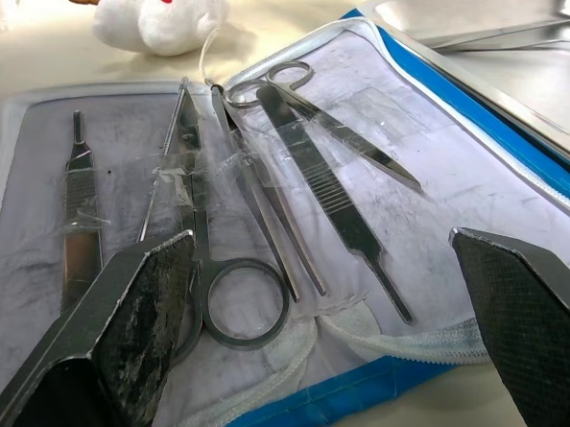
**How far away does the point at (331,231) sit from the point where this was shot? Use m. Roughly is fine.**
0.11 metres

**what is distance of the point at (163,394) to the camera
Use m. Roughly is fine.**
0.08 metres

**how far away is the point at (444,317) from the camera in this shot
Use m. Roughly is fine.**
0.09 metres

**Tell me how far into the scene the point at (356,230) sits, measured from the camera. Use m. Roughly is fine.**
0.11 metres

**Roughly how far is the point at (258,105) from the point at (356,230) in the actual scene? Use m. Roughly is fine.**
0.08 metres

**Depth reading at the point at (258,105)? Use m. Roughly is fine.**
0.16 metres

